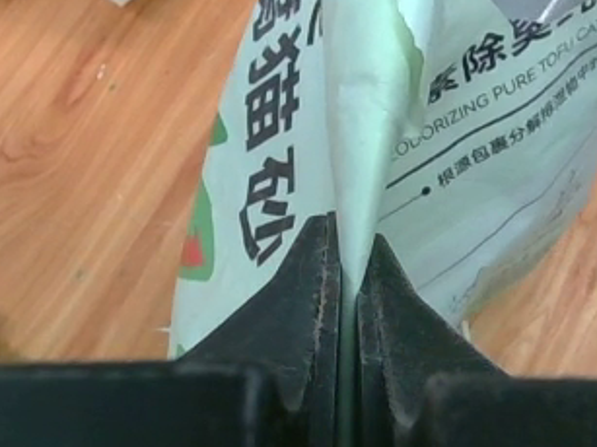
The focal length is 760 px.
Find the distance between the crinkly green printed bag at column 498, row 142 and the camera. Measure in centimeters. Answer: 18.4
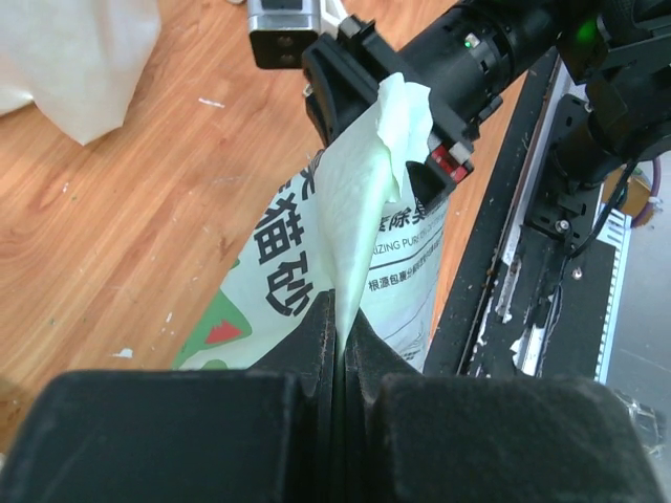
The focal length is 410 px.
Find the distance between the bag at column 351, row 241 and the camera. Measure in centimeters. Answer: 12.3
